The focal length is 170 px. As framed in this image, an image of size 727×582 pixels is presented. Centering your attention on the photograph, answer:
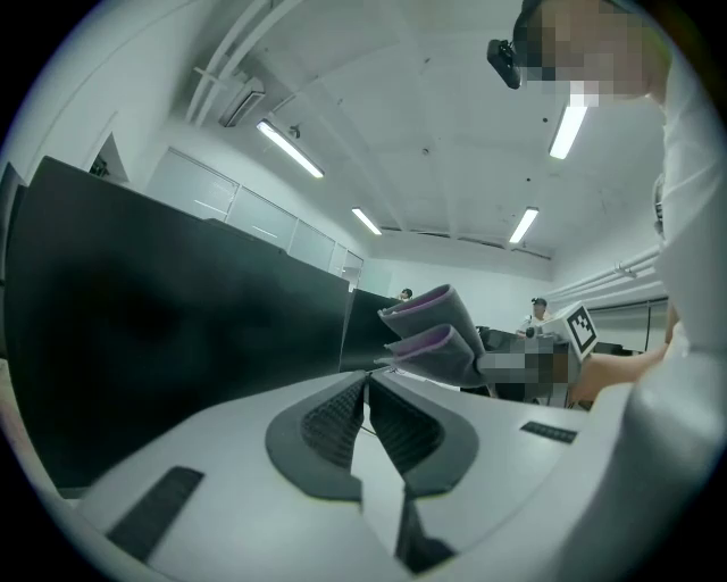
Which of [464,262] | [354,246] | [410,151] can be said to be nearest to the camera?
[410,151]

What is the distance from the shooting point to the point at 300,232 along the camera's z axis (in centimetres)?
307.9

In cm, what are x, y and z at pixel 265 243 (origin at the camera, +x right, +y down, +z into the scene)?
(-14.5, -6.5, 22.2)

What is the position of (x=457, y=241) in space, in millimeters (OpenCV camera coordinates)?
(2397, -1247, 4146)

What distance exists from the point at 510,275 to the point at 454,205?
2.241m

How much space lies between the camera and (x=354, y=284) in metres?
4.836

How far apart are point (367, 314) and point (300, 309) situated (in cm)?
32.5

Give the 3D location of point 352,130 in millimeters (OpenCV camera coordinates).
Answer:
(-211, -2427, 2063)

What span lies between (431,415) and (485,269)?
4.721m

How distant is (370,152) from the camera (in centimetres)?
247.0

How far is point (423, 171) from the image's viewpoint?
2.603 m

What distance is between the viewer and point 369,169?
274.6 centimetres

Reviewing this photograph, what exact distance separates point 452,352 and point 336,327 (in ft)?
0.916

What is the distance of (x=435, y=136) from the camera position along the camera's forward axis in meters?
1.833

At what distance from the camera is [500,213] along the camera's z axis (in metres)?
2.801

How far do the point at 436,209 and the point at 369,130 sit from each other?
7.431 ft

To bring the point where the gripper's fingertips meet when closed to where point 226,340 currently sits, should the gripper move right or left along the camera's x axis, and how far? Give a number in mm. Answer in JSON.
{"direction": "left", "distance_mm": 181}

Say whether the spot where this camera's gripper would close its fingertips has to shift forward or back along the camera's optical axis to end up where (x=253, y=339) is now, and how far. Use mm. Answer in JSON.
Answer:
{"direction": "forward", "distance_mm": 99}

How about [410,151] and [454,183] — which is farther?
[454,183]

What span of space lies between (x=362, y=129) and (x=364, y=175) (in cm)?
106.1

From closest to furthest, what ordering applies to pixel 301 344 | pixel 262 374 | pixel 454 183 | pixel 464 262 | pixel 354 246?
1. pixel 262 374
2. pixel 301 344
3. pixel 454 183
4. pixel 464 262
5. pixel 354 246

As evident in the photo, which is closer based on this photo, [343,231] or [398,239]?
[343,231]

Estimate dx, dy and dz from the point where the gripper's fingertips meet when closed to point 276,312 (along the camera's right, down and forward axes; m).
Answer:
(-0.146, -0.017, 0.135)

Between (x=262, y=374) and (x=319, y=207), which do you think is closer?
(x=262, y=374)

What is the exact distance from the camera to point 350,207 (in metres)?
4.090

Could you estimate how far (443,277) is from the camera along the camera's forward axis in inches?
160.43

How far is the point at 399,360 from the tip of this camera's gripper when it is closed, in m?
0.089
